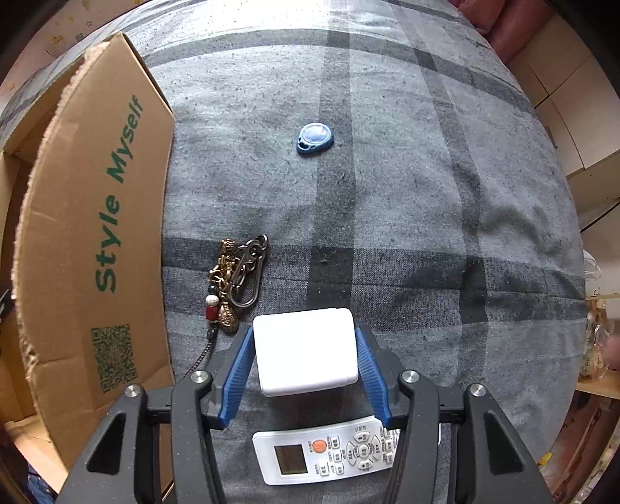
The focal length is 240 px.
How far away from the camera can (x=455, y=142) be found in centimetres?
16.7

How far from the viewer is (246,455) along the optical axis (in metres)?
0.131

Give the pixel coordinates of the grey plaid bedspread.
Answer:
(426, 194)

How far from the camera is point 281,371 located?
9.8 cm

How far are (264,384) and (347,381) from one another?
3.9 centimetres

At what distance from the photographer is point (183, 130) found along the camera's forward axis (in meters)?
0.167

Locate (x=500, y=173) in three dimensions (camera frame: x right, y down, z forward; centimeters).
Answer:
(19.2, -9.5, 16.2)

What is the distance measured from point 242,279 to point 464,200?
0.182 m

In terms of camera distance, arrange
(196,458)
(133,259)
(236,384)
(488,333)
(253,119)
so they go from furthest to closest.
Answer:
(253,119) > (488,333) > (133,259) > (236,384) > (196,458)

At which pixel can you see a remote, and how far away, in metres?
(329, 450), 0.125 metres

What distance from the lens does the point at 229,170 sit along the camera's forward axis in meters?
0.161

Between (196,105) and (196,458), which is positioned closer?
(196,458)

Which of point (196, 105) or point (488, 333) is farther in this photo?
point (196, 105)

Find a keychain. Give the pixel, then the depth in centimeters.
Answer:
(236,279), 15.1 centimeters

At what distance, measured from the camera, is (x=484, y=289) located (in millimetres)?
149

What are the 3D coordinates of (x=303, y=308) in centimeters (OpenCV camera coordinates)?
(-0.2, 2.5, 15.0)

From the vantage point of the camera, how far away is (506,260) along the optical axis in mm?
150

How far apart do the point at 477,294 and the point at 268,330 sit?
0.156 m

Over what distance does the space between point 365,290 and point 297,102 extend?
0.167 meters

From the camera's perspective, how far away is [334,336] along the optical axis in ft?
0.346

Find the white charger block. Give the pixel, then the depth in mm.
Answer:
(306, 351), 101 mm
